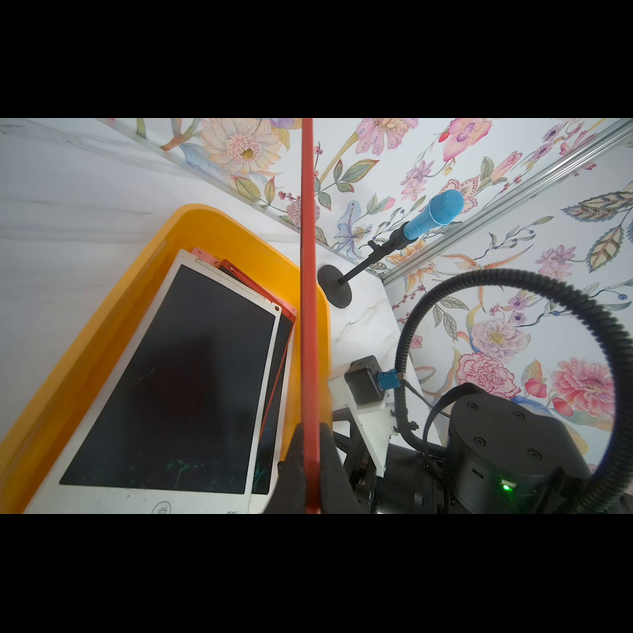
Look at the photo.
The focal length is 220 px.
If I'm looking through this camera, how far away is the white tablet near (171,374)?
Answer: Looking through the camera, the white tablet near (171,374) is about 8.1 inches away.
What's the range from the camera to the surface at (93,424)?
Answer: Seen from the camera, the surface at (93,424) lies at a depth of 6.3 inches.
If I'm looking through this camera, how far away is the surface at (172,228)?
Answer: The range from the camera to the surface at (172,228) is 8.6 inches.
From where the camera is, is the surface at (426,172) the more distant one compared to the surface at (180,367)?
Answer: Yes.
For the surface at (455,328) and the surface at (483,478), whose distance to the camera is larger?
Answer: Of the pair the surface at (455,328) and the surface at (483,478), the one farther out is the surface at (455,328).
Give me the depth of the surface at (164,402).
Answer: The z-distance from the camera to the surface at (164,402) is 7.7 inches.
